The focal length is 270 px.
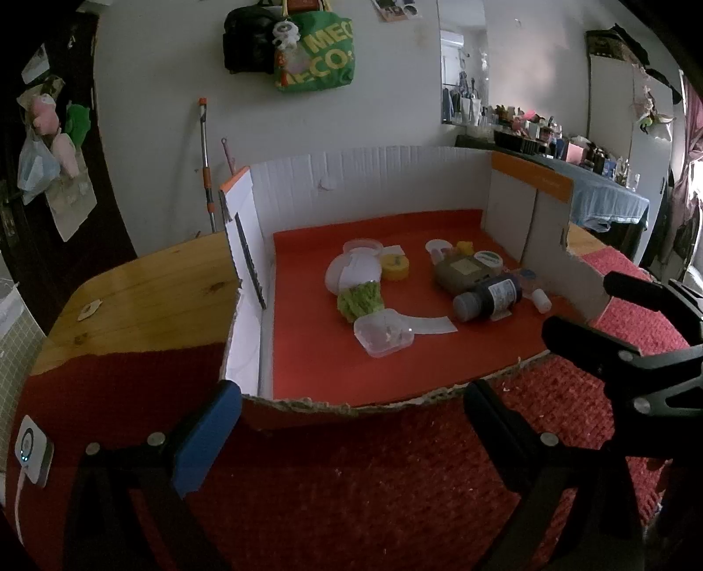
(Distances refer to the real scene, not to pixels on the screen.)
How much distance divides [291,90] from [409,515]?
4.044 feet

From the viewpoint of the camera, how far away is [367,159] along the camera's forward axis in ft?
0.831

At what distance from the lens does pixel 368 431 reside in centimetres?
14.3

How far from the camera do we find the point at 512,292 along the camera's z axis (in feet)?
0.609

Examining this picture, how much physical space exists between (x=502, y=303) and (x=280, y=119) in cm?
121.5

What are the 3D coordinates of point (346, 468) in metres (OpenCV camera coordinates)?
(-0.003, 0.088, 0.126)

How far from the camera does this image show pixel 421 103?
1.009 m

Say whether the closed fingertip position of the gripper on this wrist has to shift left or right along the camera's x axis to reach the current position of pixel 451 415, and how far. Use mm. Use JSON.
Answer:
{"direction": "right", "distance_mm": 60}

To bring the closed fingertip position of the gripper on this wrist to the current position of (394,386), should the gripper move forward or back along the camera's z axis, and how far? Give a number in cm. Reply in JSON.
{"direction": "forward", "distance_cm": 2.7}

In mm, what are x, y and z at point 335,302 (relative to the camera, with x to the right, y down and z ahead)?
(-14, -2, 225)

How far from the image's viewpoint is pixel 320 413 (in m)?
0.112

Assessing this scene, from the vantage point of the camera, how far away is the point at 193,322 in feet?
0.744

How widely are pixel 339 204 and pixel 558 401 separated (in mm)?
272

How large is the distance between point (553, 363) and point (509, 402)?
0.058 m

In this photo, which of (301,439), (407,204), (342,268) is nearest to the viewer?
(301,439)

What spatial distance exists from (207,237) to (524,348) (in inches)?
17.33

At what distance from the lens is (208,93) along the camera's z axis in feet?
2.589

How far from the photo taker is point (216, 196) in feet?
3.687

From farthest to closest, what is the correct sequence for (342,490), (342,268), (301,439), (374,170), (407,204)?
(407,204)
(374,170)
(342,268)
(301,439)
(342,490)

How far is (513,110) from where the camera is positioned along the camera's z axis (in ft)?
3.312

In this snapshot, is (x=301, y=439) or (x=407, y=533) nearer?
(x=407, y=533)

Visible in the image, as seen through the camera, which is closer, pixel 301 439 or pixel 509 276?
pixel 301 439

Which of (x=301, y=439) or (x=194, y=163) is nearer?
(x=301, y=439)

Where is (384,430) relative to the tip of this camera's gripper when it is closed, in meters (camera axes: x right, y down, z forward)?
(0.019, 0.038, 0.012)

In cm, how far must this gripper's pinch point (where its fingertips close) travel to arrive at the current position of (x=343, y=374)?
3.9

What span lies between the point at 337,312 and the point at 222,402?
137mm

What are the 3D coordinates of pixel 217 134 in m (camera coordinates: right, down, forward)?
(-0.614, -0.775, 0.933)
